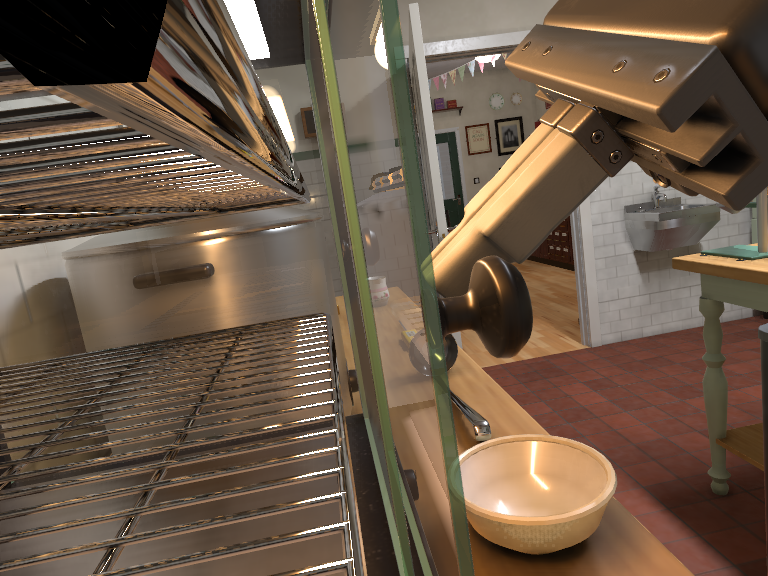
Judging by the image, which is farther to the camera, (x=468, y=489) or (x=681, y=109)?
(x=468, y=489)

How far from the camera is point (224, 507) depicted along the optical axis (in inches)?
15.50

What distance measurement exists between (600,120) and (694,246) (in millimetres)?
3999

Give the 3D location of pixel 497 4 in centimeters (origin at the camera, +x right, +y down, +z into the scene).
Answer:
(68.7, -171.6, 320.8)

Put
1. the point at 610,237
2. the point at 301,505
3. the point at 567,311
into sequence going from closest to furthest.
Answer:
the point at 301,505 → the point at 610,237 → the point at 567,311

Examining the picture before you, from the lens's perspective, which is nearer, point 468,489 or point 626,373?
point 468,489

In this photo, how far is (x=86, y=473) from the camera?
19.54 inches

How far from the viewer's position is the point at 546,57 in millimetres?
201

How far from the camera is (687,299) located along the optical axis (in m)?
3.661

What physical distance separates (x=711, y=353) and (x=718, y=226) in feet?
7.356

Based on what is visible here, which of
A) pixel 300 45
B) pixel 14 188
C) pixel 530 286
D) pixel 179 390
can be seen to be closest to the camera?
pixel 14 188

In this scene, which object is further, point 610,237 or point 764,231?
point 610,237

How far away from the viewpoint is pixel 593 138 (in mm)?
179

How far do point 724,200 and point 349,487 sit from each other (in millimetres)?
151

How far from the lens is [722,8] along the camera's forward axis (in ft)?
0.445

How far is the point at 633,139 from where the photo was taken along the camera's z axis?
0.582ft

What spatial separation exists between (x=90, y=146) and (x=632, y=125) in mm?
162

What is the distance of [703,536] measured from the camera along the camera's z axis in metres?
1.697

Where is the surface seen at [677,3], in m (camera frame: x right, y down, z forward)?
(0.084, -0.082, 0.152)

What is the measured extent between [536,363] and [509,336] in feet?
11.416

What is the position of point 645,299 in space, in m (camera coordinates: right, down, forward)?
(1.787, 0.079, 3.621)

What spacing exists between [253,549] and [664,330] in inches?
159.02

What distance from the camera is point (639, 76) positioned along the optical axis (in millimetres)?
149
